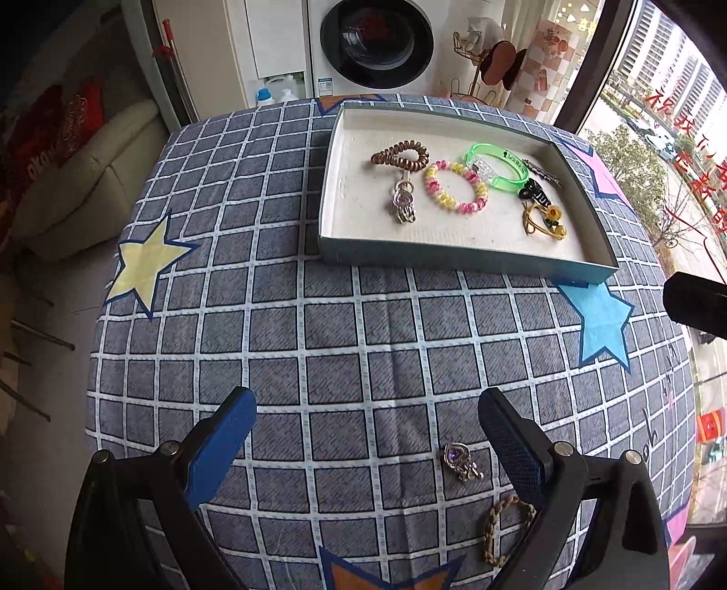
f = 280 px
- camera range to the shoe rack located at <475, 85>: 968 millimeters
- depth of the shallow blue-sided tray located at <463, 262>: 205 millimeters
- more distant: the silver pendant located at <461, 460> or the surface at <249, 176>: the surface at <249, 176>
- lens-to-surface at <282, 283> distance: 212 millimeters
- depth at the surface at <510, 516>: 145 millimeters
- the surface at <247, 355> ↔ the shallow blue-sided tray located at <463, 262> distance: 176 millimeters
